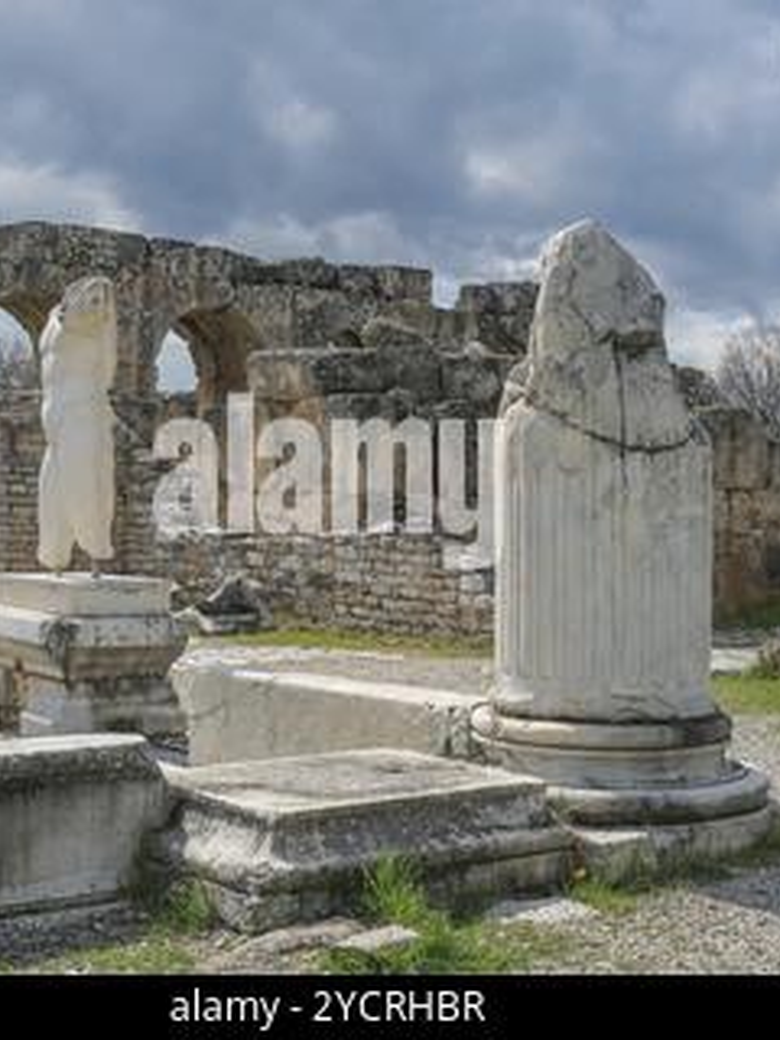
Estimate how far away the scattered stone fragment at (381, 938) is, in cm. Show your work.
Opposite edges: (334, 948), (416, 931)
Actual size: about 23.3 cm
Size in pixels = sqrt((416 - 334)^2 + (948 - 931)^2) = 84 px
Focal length: about 1620 px
Distance from the camera = focal length * actual size / size in pixels = 1620 * 23.3 / 84 = 449.4 cm
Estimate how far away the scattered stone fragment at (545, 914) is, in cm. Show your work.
Opposite edges: (492, 916), (597, 910)
Actual size: about 32.4 cm
Size in pixels = sqrt((597 - 492)^2 + (916 - 910)^2) = 105 px
Distance from the camera = focal length * actual size / size in pixels = 1620 * 32.4 / 105 = 499.9 cm
